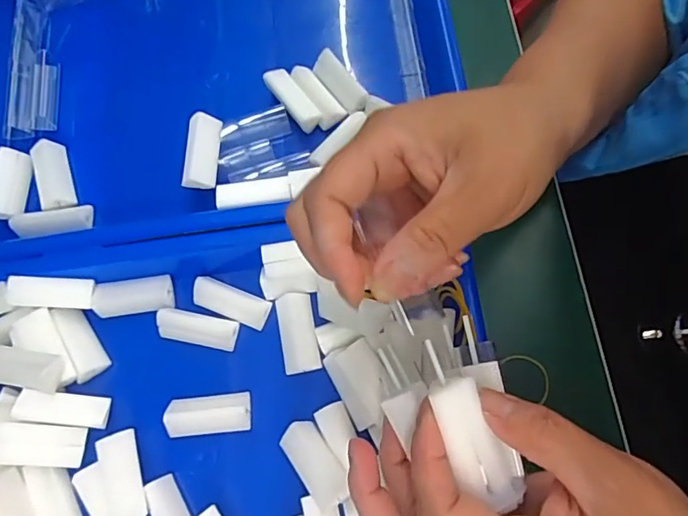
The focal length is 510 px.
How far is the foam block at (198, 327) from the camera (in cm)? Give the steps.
Edge pixels: (156, 320), (237, 338)
True size ≈ 4.9 cm
Size in the image = √((237 − 156)² + (338 − 320)²) = 83 px
Depth = focal length × true size ÷ size in the image = 510 × 4.9 ÷ 83 = 30.1 cm
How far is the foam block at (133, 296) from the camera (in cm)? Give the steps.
Edge pixels: (91, 302), (174, 291)
True size ≈ 5.1 cm
Size in the image = √((174 − 91)² + (302 − 291)²) = 84 px
Depth = focal length × true size ÷ size in the image = 510 × 5.1 ÷ 84 = 31.0 cm
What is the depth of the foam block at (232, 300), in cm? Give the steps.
Edge pixels: (193, 287), (267, 318)
True size ≈ 4.8 cm
Size in the image = √((267 − 193)² + (318 − 287)²) = 80 px
Depth = focal length × true size ÷ size in the image = 510 × 4.8 ÷ 80 = 30.6 cm
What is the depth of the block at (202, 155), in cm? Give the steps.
Edge pixels: (207, 114), (198, 189)
True size ≈ 4.8 cm
Size in the image = √((207 − 198)² + (189 − 114)²) = 76 px
Depth = focal length × true size ÷ size in the image = 510 × 4.8 ÷ 76 = 32.2 cm
